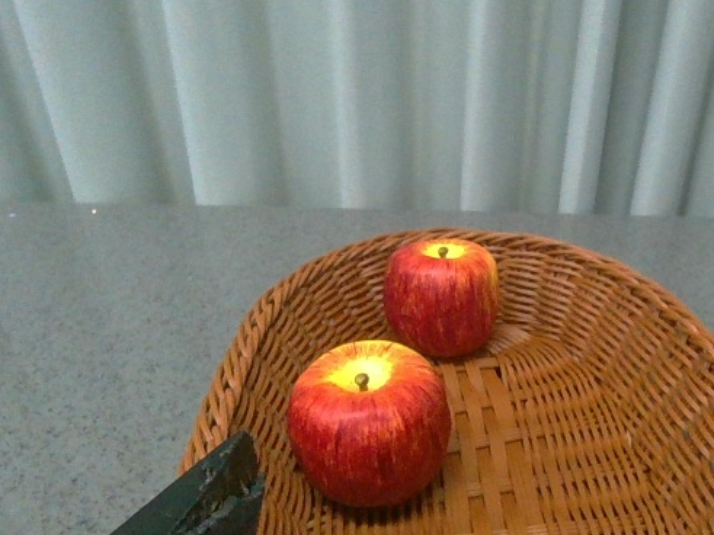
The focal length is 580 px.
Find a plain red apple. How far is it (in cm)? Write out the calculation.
Pixel: (368, 413)
Edges: (368, 340), (368, 506)
Size in the image = 506 − 340 = 166 px
Real size ≈ 7.1 cm
Distance from the camera = focal length × real size ÷ size in the image = 580 × 7.1 ÷ 166 = 24.8 cm
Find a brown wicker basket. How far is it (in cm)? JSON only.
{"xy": [578, 529], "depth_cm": 25.5}
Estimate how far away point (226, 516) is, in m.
0.09
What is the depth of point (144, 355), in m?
0.39
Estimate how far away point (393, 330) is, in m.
0.36
